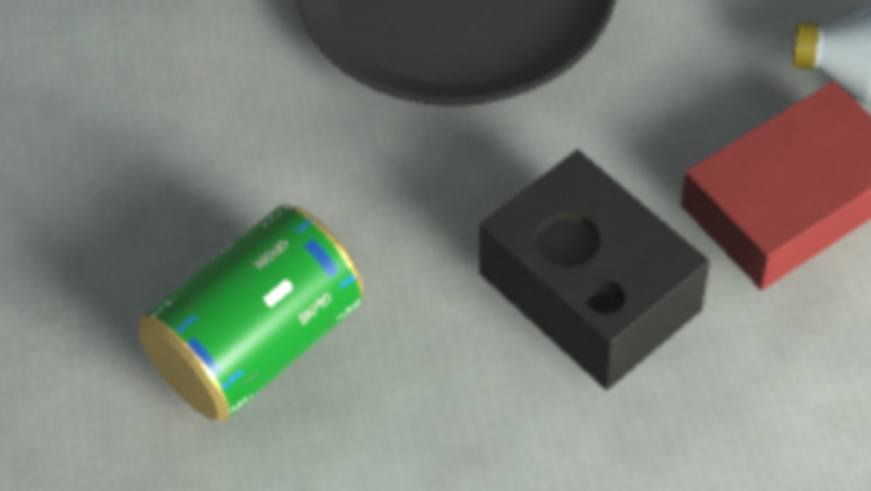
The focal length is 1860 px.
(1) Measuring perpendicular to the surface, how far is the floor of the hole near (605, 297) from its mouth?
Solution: about 1.4 cm
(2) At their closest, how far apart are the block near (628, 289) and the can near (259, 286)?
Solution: about 7.3 cm
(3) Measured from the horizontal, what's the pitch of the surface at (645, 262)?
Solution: about 0°
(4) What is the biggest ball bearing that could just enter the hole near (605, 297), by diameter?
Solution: about 2.3 cm
